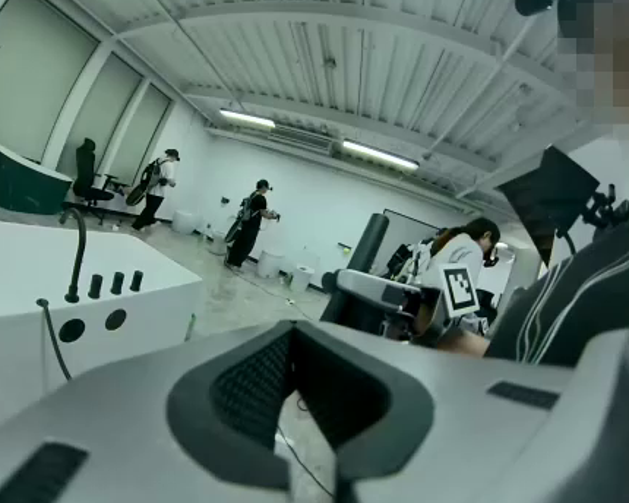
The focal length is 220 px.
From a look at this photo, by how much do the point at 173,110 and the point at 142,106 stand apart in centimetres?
66.2

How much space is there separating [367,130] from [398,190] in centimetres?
179.1

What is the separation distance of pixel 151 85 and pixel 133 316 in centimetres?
424.1

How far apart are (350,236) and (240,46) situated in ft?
11.881

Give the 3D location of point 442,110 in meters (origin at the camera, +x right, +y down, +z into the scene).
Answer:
(1.463, -1.499, 1.966)

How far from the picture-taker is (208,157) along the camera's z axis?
4.513 m

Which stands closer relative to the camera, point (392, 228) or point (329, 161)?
point (392, 228)

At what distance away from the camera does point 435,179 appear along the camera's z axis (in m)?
3.809

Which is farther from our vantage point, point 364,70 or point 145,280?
point 364,70

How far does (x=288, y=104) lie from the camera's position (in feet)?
9.186

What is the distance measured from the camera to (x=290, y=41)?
5.338 ft

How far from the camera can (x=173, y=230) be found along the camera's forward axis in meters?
4.051

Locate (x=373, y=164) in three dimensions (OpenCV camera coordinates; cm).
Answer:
(122.3, -172.5, 416.1)

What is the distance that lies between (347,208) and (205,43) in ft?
11.943

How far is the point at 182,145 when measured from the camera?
3852mm

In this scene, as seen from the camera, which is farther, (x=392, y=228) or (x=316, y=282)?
(x=316, y=282)

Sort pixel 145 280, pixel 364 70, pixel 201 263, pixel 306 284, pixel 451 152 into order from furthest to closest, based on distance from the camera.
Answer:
pixel 306 284 > pixel 201 263 > pixel 451 152 > pixel 364 70 > pixel 145 280

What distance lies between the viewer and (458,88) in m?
1.565

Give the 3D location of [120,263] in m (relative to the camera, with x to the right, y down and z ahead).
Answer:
(-0.982, 0.101, 0.899)

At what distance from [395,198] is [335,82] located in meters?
2.627

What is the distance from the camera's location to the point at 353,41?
1451 mm

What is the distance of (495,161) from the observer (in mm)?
2467

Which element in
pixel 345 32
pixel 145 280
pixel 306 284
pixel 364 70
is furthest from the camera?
pixel 306 284
